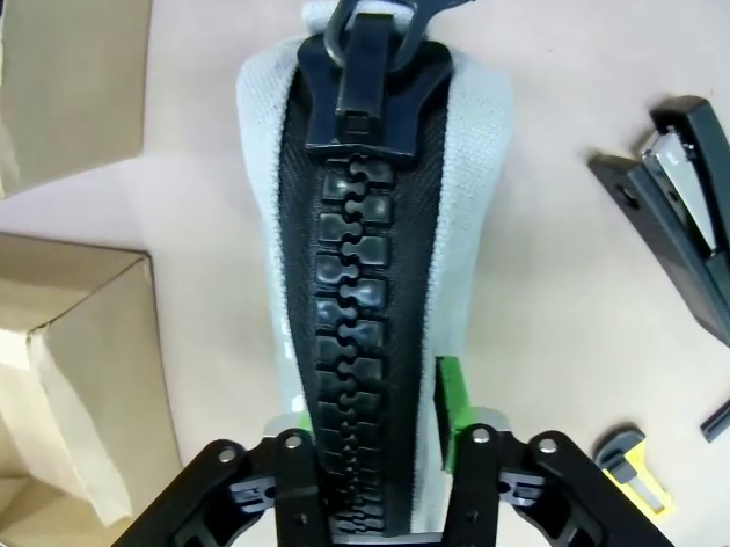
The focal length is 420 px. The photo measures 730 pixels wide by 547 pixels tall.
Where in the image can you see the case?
(468,146)

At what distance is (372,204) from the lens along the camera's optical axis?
9.2 centimetres

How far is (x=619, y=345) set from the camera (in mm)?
185

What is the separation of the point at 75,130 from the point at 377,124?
0.11m

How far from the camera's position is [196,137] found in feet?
0.53

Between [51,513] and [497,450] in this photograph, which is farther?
[51,513]

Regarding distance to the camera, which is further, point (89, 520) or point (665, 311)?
point (89, 520)

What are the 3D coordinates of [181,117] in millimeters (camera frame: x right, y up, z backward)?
(-77, 66, -157)

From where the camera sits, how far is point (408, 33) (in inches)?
3.77

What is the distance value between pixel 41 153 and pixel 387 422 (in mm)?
132

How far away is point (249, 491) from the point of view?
9.2 centimetres

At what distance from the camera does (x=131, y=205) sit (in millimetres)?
172

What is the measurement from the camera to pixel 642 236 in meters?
0.16

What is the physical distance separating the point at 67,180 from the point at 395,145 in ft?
0.57

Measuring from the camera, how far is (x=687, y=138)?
0.410ft

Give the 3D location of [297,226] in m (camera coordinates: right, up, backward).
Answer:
(-0.016, 0.011, -0.098)

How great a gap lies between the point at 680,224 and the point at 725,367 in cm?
14.1

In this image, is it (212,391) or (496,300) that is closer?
(496,300)
